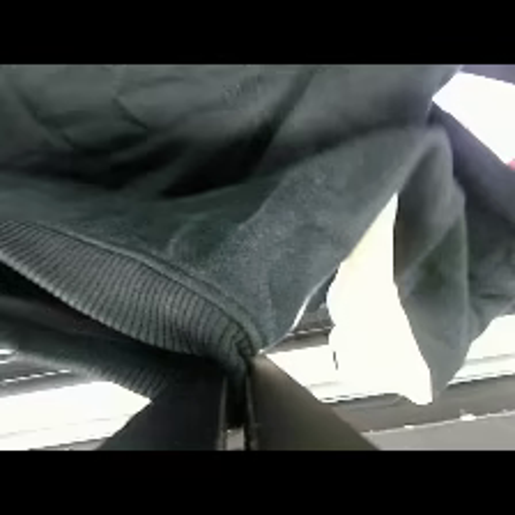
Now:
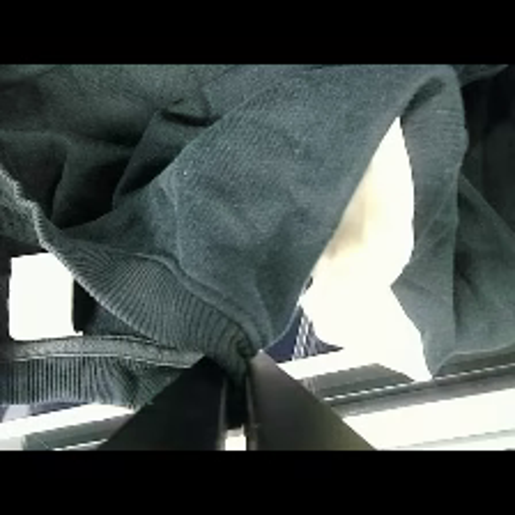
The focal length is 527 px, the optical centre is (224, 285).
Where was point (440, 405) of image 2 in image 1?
[297, 356]
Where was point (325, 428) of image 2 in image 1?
on the gripper
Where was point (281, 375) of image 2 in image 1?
on the gripper
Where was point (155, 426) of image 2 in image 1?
on the gripper
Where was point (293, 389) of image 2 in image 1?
on the gripper
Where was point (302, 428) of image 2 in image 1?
on the gripper
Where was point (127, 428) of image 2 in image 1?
on the gripper
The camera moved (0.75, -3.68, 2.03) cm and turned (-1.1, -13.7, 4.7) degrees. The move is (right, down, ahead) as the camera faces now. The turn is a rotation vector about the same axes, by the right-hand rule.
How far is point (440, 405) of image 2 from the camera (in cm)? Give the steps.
Match in image 1: (297, 356)
Lens distortion: small
Corrected for the turn = (297, 356) rotated by (1.1, 13.7, -4.7) degrees = (438, 338)
Disparity in y = 338 - 405 = -67 px
Pixels from centre = 338 - 285 = 53 px
Depth = (focal length · move down - pixels from centre · move ahead) / disparity = (527 · (-3.68) - 53 · 2.03) / (-67) = (-1939.36 - 107.59) / (-67) = -2046.95 / (-67) = 30.6 cm
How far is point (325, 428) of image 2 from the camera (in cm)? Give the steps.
Match in image 1: it moves with the camera, so can't triangulate
Depth ≈ 13.2 cm
